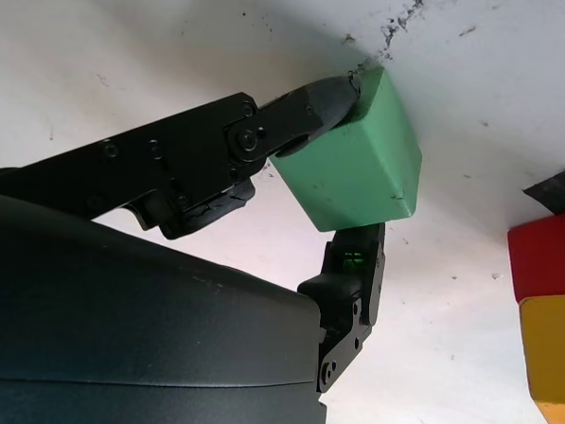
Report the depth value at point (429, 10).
Around 0.143 metres
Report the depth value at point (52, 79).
Around 0.236 metres
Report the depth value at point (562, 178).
Around 0.173 metres
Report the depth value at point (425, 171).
Around 0.196 metres
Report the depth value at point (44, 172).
Around 0.070 metres
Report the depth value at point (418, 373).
Around 0.395 metres
